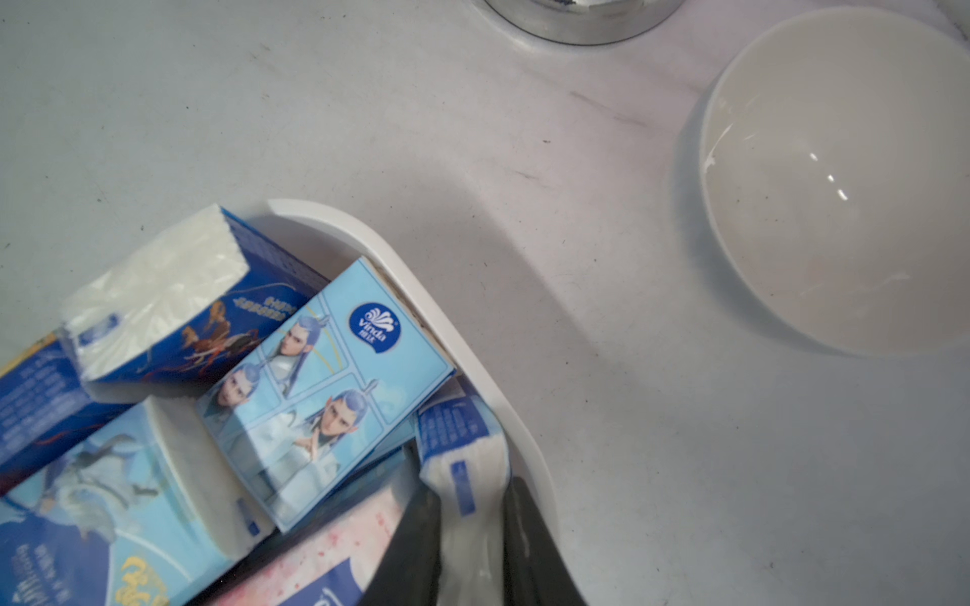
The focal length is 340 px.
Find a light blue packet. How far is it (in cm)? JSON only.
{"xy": [325, 387], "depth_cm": 11.2}
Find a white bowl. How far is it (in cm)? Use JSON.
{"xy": [841, 183], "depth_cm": 18.5}
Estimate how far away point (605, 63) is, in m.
0.193
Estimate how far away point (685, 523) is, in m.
0.164
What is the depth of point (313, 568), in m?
0.106
